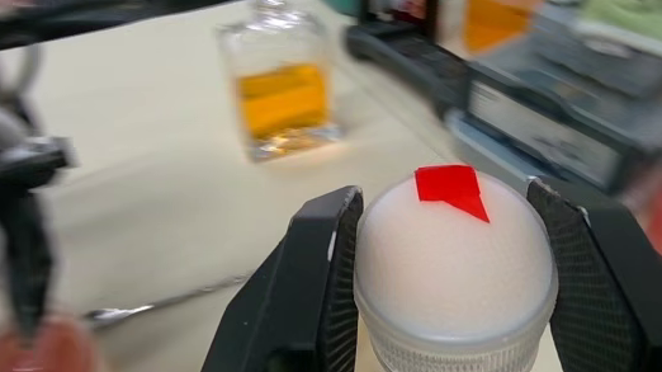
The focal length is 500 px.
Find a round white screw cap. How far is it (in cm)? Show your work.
Pixel: (455, 288)
Opposite edges: (356, 284), (557, 284)
Size in pixels = 557 - 356 = 201 px
Real size ≈ 3.3 cm
Depth = focal length × real size / size in pixels = 500 × 3.3 / 201 = 8.2 cm
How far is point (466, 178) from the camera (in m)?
0.096
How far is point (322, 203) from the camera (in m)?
0.086
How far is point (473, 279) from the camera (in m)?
0.080
